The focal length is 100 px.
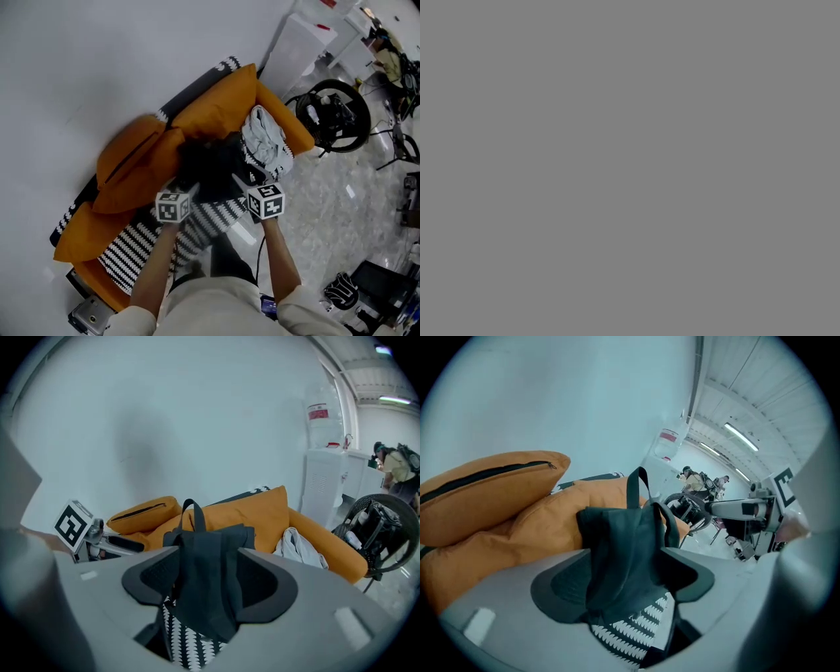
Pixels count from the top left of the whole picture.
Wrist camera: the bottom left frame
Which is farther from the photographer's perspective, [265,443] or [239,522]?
[265,443]

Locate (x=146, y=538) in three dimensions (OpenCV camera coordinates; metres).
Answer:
(-0.263, 0.145, 0.372)

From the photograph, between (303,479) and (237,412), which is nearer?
(237,412)

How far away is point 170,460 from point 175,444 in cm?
7.7

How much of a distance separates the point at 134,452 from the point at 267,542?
29.41 inches

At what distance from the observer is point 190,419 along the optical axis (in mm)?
386

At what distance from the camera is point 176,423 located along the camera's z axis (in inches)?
15.02

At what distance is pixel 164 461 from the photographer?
1.432 feet

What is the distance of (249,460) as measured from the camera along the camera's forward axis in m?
0.528

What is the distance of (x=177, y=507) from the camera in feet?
1.334

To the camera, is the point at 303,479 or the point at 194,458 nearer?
the point at 194,458

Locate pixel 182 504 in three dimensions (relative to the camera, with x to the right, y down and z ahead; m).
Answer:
(-0.148, 0.002, 0.533)

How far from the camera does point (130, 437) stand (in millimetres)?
350

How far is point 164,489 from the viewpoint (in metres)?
0.486

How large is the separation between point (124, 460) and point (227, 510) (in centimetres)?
54.2

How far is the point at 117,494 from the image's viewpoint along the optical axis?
42.5cm

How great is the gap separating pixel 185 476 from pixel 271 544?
52.9 centimetres
